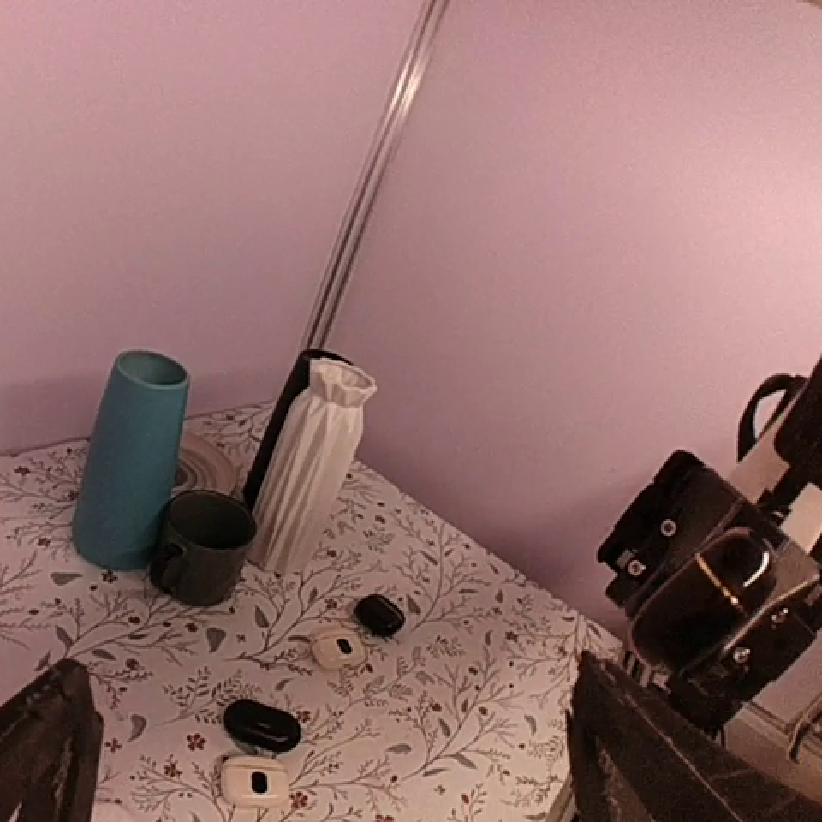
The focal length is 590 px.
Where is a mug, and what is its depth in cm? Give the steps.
Pixel: (209, 530)
Edges: (160, 532), (244, 562)
Span in pixels = √((244 − 160)² + (562 − 532)²) = 89 px
Actual span ≈ 8.4 cm
Distance from the camera = focal length × actual span ÷ span in pixels = 590 × 8.4 ÷ 89 = 55.7 cm
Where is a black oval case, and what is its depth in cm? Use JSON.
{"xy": [262, 726], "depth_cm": 42.7}
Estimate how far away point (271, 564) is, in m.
0.64
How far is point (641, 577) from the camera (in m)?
0.20
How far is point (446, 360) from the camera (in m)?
0.90
